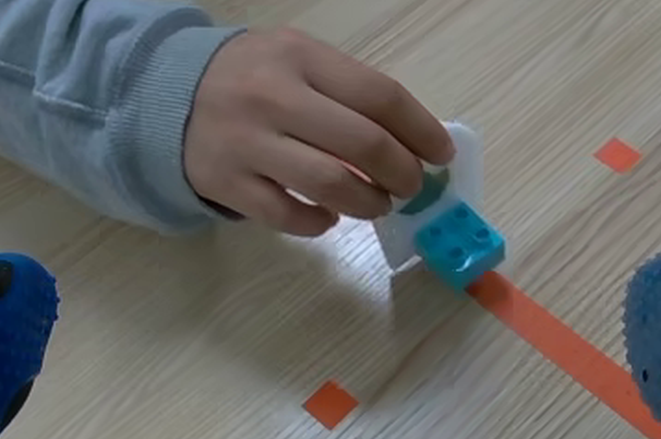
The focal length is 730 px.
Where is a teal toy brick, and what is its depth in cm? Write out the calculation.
Position in the image: (458, 246)
Endpoints: (434, 220), (486, 272)
Span in pixels = √((486 − 434)² + (272 − 220)²) = 74 px
Actual span ≈ 3.7 cm
Depth = focal length × actual span / span in pixels = 730 × 3.7 / 74 = 36.5 cm
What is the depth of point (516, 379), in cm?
34.6
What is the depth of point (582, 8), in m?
0.481
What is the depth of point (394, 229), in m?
0.369
